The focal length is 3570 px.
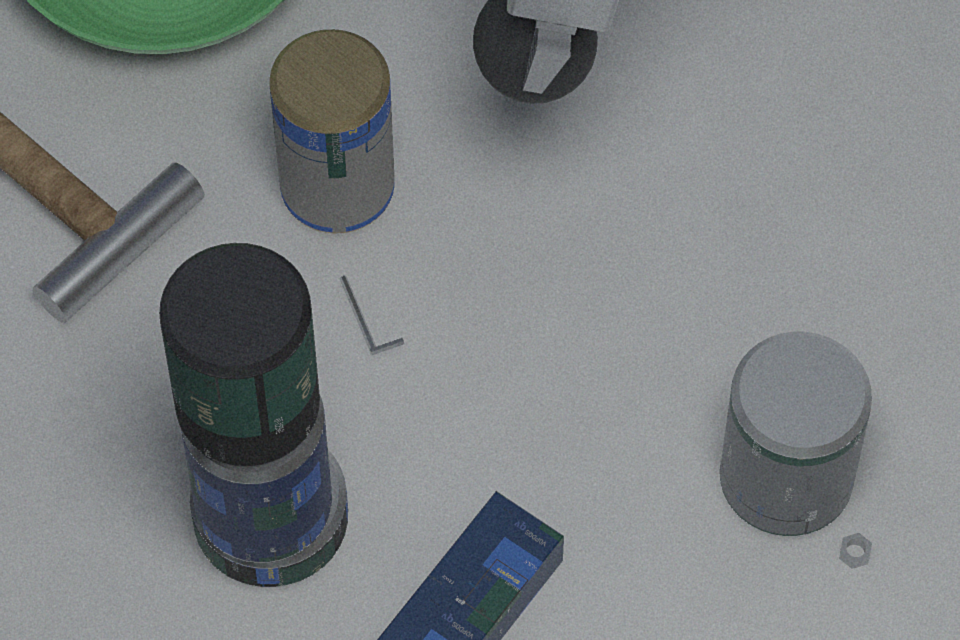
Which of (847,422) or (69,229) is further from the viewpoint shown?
(69,229)

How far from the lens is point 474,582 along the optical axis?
190.3 cm

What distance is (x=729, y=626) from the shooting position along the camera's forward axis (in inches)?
75.96

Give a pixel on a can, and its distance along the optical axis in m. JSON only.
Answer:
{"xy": [333, 130], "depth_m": 1.934}

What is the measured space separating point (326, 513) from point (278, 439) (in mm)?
125

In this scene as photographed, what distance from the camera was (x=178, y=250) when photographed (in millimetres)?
2035

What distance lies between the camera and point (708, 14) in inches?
82.96

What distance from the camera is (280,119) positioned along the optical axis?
194.9 centimetres

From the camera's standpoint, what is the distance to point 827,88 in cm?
208.4

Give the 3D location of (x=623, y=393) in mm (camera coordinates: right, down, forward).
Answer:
(80, 41, 1993)

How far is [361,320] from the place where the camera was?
6.594ft

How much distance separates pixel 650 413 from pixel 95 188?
34.8 centimetres

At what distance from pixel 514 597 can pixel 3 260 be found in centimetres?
36.7

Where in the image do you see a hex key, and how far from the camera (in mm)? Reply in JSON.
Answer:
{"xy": [363, 323], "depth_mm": 2009}

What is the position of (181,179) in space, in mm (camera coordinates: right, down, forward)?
(-170, -80, 2026)

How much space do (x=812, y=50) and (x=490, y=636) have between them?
0.43 meters

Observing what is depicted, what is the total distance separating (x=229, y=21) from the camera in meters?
2.09
